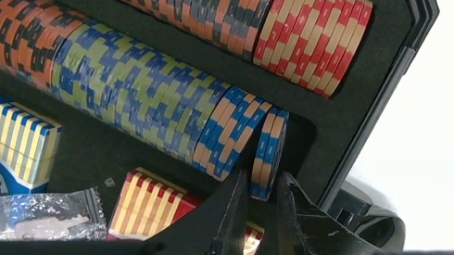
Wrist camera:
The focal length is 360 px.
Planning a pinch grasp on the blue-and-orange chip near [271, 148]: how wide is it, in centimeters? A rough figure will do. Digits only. 1
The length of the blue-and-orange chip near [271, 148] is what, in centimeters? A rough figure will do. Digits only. 4
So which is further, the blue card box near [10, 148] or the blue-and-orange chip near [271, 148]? blue card box
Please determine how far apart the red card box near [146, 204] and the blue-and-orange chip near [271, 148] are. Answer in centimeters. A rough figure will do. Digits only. 6
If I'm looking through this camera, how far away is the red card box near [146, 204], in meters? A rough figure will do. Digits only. 0.16
